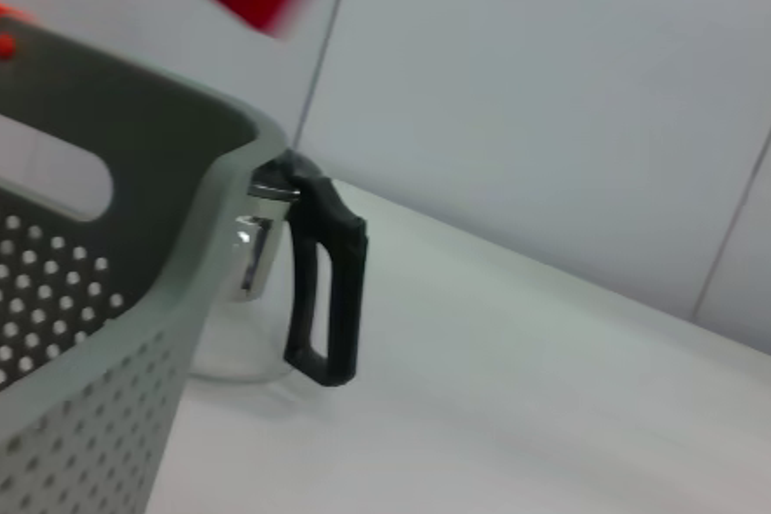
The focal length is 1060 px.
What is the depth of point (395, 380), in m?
0.636
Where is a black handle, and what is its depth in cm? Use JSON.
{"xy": [320, 220], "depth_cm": 54.6}
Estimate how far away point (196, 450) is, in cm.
50.7
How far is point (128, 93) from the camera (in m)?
0.371
